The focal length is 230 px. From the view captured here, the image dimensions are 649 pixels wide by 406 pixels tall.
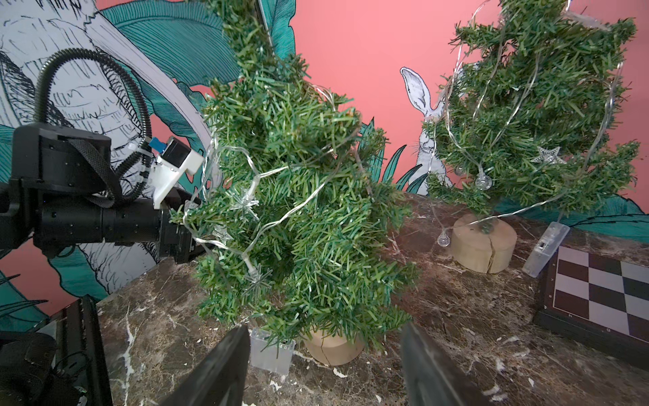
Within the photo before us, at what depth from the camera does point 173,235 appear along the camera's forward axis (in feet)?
0.996

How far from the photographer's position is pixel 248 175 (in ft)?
0.647

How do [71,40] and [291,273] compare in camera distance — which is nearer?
[291,273]

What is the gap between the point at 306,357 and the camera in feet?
1.131

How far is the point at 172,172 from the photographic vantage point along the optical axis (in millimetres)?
300

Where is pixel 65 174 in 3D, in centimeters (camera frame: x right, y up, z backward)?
(-26.8, 3.4, -23.7)

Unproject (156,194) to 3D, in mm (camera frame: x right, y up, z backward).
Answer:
(-217, 17, -299)

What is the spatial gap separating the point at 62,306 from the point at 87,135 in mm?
537

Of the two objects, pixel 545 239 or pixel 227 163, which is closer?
pixel 227 163

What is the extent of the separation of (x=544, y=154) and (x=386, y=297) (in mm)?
244

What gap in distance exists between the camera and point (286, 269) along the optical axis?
0.777 feet

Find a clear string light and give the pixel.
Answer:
[266, 224]

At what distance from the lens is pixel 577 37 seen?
0.729 ft

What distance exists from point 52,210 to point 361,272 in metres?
0.336

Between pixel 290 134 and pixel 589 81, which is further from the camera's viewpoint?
pixel 589 81

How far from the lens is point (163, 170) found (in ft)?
0.987

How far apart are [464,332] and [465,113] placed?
0.282m

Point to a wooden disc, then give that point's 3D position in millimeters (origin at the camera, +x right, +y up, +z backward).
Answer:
(334,346), at (17, -170, -302)

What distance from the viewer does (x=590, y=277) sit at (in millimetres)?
325
